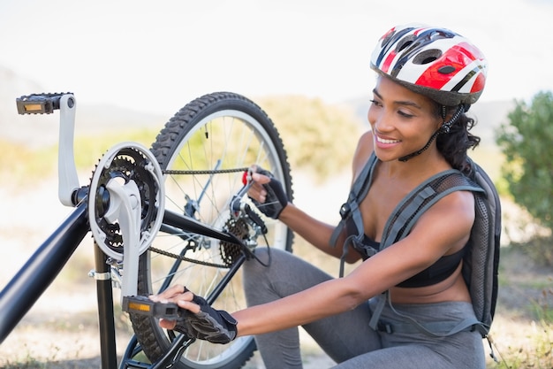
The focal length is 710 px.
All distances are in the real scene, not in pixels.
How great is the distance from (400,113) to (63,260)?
1143 millimetres

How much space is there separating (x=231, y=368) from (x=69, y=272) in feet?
10.2

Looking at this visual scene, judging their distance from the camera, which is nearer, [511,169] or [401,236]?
[401,236]

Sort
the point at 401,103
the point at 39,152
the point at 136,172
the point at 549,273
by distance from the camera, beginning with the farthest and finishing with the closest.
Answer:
the point at 39,152 > the point at 549,273 > the point at 401,103 > the point at 136,172

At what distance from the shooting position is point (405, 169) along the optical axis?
2.52 m

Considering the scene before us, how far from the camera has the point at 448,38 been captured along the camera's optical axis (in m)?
2.32

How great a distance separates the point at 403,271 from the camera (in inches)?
83.4

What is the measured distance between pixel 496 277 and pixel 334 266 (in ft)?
10.9

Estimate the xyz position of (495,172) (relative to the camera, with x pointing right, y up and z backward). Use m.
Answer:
(3.17, 0.18, -10.27)

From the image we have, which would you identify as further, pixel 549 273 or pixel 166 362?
pixel 549 273

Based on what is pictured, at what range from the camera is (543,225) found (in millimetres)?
5324

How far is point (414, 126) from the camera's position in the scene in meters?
2.25

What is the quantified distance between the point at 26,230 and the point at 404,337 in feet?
15.9

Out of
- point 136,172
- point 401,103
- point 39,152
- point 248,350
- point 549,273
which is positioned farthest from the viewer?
point 39,152

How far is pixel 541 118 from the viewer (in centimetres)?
511

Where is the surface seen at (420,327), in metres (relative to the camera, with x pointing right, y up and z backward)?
(0.49, -0.48, -2.40)

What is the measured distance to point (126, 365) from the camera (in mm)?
2201

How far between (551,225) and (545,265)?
381 mm

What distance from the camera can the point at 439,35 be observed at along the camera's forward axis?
233 centimetres

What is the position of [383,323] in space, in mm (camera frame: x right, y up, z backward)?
(391, -505, -2578)

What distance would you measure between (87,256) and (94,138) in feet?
9.24

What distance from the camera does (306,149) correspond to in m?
8.12
